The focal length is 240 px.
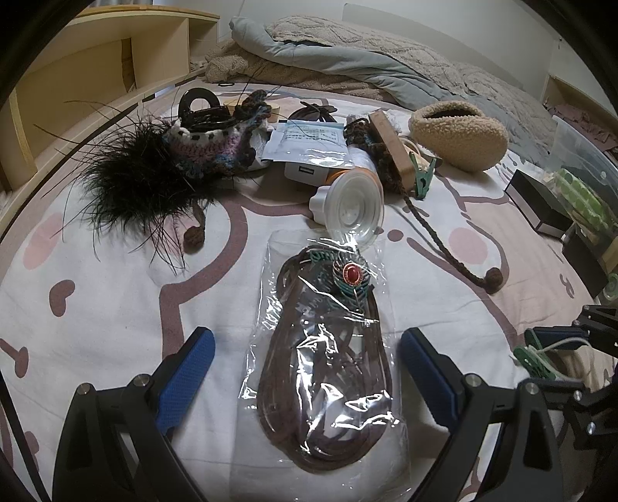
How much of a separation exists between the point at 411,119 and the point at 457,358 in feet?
1.087

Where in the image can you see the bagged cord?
[328, 367]

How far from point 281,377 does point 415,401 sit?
0.071 metres

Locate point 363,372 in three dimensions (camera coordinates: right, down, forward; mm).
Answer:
(24, 45, 96)

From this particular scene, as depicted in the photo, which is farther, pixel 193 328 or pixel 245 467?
pixel 193 328

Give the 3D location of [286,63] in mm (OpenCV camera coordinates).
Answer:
(-61, -569, 487)

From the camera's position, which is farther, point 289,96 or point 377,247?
point 289,96

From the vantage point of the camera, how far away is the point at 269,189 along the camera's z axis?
19.6cm

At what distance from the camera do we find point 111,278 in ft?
0.380

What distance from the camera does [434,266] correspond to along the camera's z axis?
162 mm

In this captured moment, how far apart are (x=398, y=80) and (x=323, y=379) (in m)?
0.767

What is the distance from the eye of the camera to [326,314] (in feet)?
0.368

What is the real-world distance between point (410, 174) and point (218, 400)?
0.224 m

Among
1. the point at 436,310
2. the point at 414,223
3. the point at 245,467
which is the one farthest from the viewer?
the point at 414,223

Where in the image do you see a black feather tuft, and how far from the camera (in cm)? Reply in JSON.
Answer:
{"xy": [131, 185], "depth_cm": 14.0}

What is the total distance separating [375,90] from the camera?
21.41 inches

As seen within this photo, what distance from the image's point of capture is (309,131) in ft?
0.657

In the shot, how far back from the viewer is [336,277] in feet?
0.400

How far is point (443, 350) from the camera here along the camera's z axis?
0.395 ft
